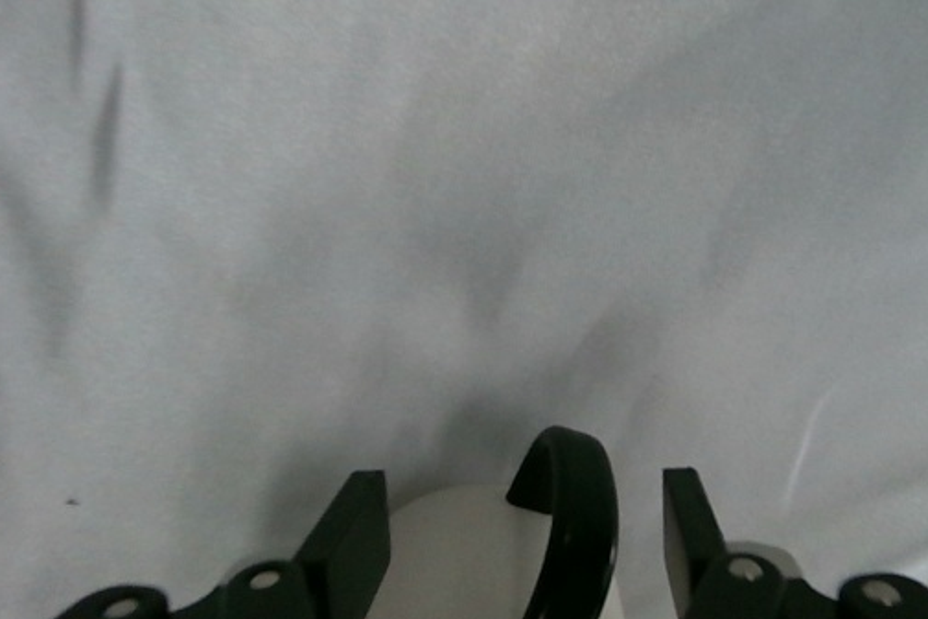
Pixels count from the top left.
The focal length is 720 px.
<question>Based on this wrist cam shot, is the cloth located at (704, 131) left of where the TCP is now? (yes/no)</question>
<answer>No</answer>
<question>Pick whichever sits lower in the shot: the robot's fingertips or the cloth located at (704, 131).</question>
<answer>The robot's fingertips</answer>
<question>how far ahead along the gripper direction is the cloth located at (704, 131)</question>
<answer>47 millimetres</answer>
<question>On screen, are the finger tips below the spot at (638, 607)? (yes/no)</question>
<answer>No</answer>
